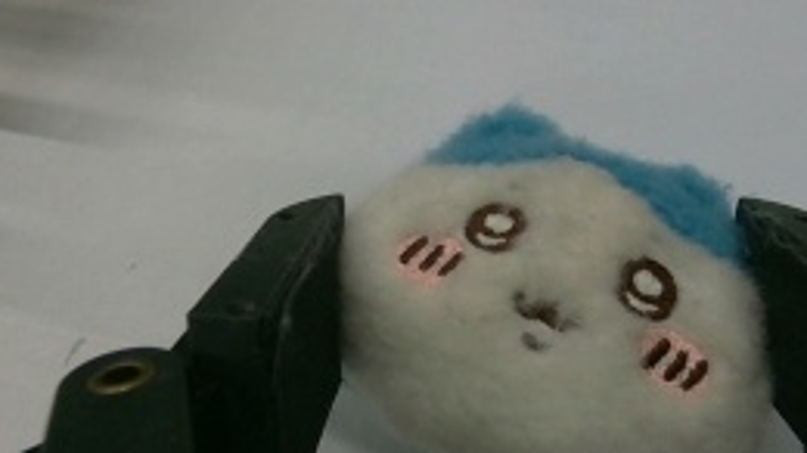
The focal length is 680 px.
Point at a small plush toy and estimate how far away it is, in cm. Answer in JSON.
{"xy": [557, 333], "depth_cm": 7.4}
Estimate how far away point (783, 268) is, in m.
0.082
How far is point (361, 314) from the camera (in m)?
0.081
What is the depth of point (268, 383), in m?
0.066
